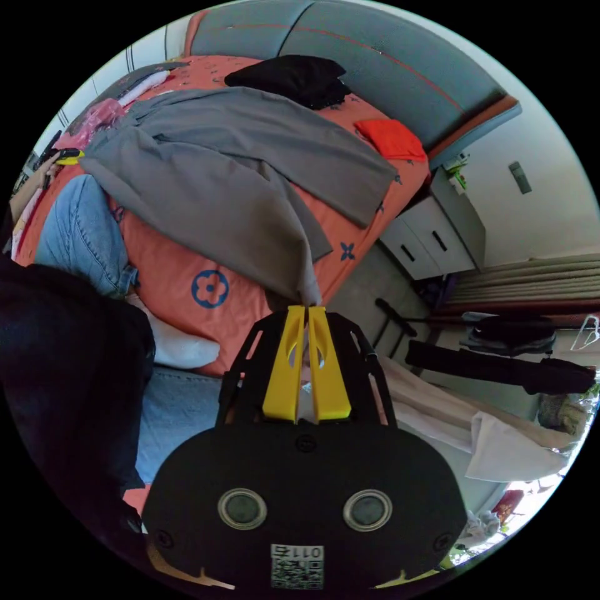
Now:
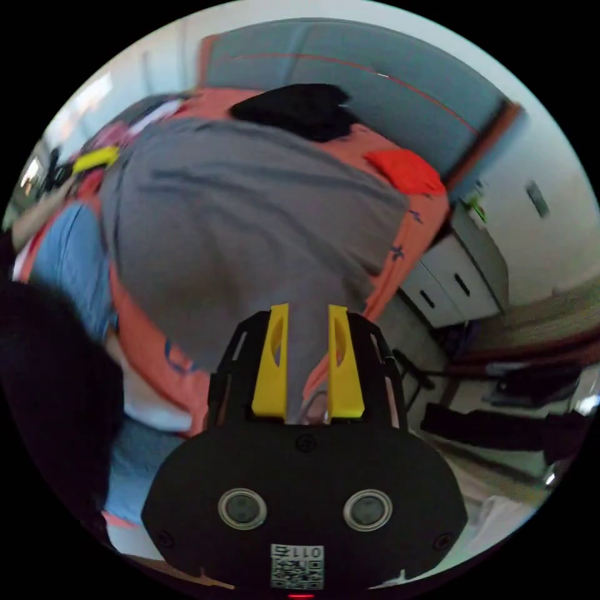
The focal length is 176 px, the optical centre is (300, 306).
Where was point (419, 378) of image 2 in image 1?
[401, 325]
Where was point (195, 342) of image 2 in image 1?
[221, 279]
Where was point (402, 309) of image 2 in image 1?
[384, 261]
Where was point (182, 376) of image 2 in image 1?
[210, 310]
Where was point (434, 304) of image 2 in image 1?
[414, 258]
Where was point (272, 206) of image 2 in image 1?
[275, 167]
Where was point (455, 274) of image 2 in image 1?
[433, 231]
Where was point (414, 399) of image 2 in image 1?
[398, 343]
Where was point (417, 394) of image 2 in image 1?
[400, 339]
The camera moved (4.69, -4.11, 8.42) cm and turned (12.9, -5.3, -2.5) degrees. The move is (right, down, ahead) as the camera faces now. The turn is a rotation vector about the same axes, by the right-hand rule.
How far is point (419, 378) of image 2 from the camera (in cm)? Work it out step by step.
Match in image 1: (401, 325)
Lens distortion: too large to triangulate
Depth by eye ≈ 93.9 cm
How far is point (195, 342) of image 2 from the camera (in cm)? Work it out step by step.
Match in image 1: (221, 279)
Lens distortion: too large to triangulate
Depth by eye ≈ 25.0 cm
